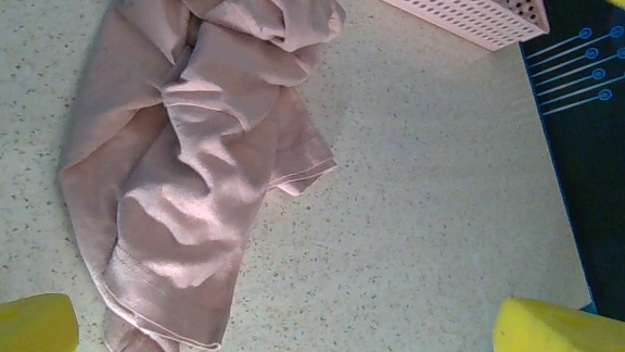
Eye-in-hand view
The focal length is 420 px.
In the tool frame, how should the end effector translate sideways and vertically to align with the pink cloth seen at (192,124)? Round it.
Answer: left by 6 cm; down by 3 cm
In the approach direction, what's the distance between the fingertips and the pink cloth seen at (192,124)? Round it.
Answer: 19 cm
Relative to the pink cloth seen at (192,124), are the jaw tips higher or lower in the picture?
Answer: lower
